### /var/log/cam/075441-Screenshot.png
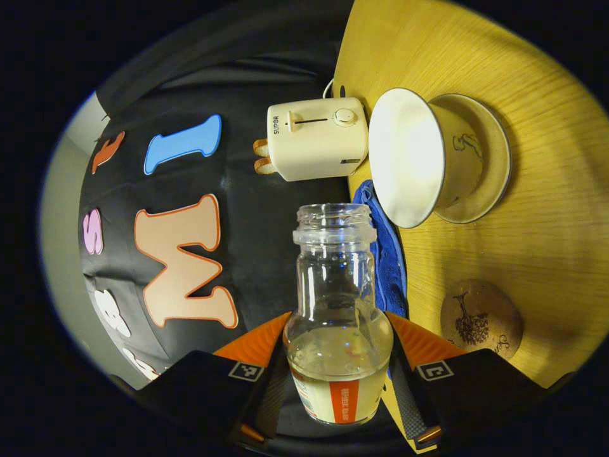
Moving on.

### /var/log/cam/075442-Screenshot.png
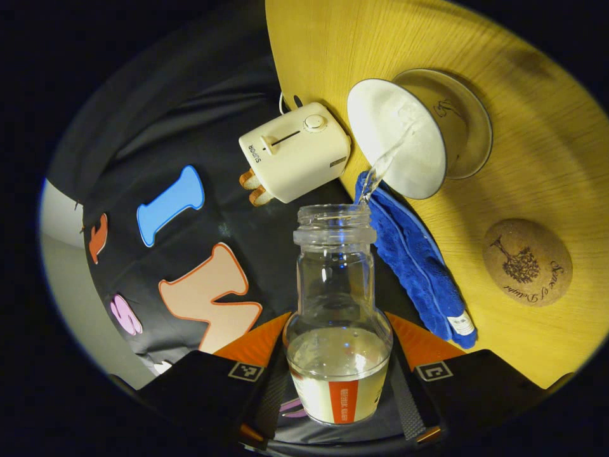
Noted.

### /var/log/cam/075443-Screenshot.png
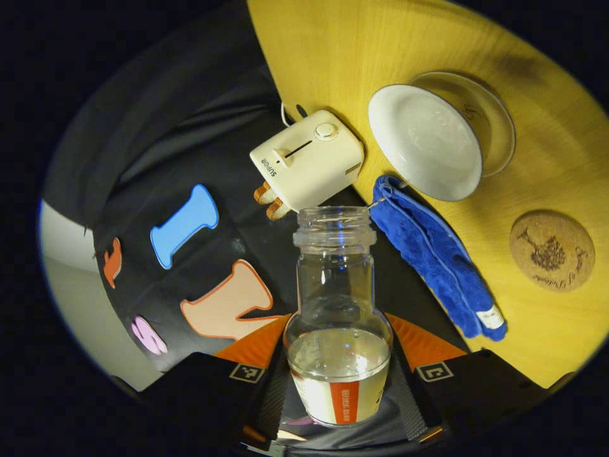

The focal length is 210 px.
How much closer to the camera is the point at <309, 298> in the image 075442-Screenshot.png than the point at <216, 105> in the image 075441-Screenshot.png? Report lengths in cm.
38.2 centimeters
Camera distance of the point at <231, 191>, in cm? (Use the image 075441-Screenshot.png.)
approximately 46.4 centimeters
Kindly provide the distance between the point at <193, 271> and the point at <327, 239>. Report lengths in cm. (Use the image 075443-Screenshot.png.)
approximately 54.1 centimeters
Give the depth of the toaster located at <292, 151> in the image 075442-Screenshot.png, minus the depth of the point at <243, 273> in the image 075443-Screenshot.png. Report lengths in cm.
-18.9 centimeters
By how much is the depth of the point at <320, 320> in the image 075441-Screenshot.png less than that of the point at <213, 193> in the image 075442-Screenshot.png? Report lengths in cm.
41.0 centimeters
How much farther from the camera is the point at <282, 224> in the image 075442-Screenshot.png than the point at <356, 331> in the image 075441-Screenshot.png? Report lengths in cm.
39.8 centimeters
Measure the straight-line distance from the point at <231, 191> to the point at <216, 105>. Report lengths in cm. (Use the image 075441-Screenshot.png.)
approximately 33.7 centimeters
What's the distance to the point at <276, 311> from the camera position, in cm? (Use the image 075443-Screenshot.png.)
approximately 43.5 centimeters
